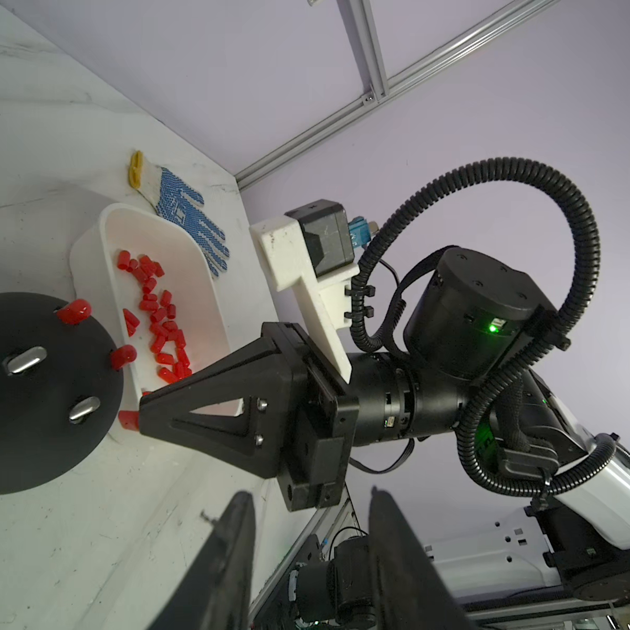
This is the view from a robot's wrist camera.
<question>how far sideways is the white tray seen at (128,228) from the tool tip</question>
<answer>left 22.4 centimetres</answer>
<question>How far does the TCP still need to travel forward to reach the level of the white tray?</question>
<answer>about 35.2 centimetres</answer>
